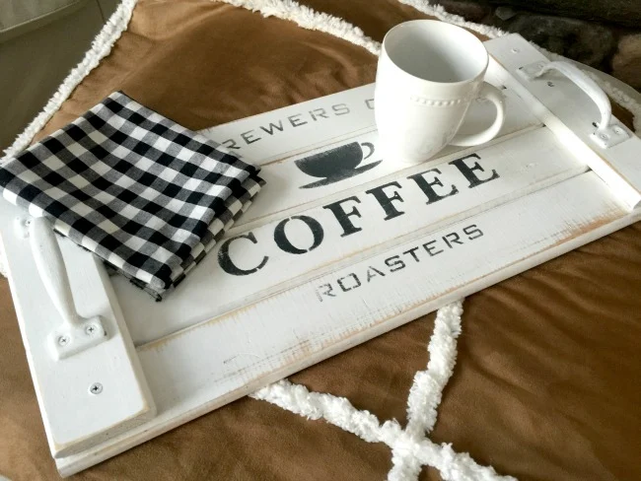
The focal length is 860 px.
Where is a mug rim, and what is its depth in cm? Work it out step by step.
Location: (441, 27)
Opposite edges: (383, 39), (488, 62)
Size in the image = √((488 - 383)² + (62 - 39)²) = 107 px
Real size ≈ 8.8 cm
Distance = focal length × real size / size in the image = 860 × 8.8 / 107 = 70.7 cm
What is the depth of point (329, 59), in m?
0.852
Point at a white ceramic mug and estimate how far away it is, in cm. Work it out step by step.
Location: (430, 89)
Opposite edges: (413, 163), (445, 23)
Size in the image = √((445 - 413)² + (163 - 23)²) = 144 px
Real size ≈ 11.7 cm
Distance = focal length × real size / size in the image = 860 × 11.7 / 144 = 69.9 cm
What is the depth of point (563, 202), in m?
0.725
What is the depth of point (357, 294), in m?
0.652
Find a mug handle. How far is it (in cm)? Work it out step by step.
Location: (492, 128)
Opposite edges: (469, 146), (500, 91)
Size in the image = √((500 - 469)² + (146 - 91)²) = 63 px
Real size ≈ 5.2 cm
Distance = focal length × real size / size in the image = 860 × 5.2 / 63 = 71.0 cm
